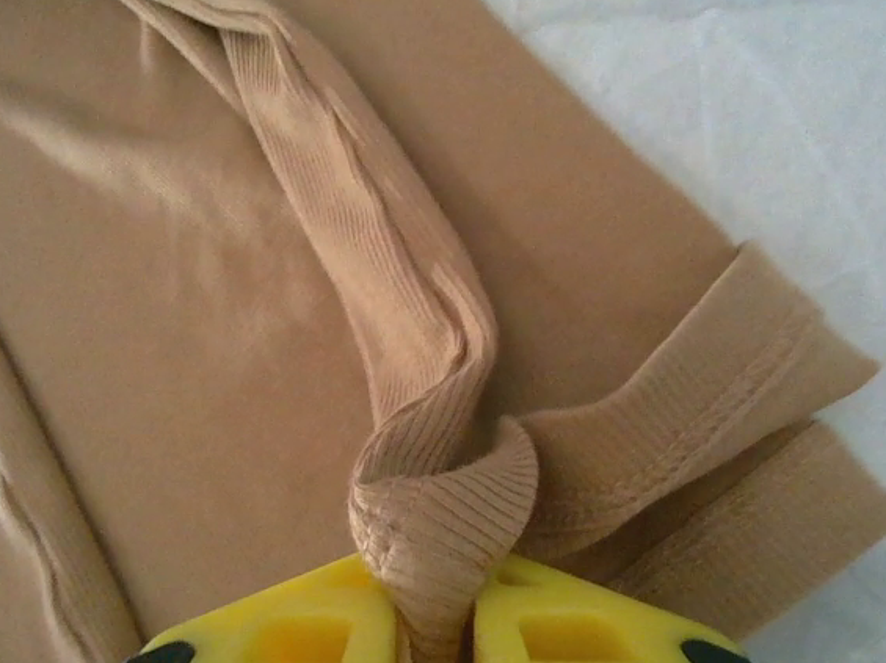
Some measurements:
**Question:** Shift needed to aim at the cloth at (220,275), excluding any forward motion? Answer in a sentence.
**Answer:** Go 5.6 centimeters to the left and 1.8 centimeters up.

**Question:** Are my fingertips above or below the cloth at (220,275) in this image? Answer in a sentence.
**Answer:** The fingertips appear below the cloth at (220,275) in the image.

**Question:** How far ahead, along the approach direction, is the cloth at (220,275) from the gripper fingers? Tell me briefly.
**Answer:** 8.7 centimeters ahead.

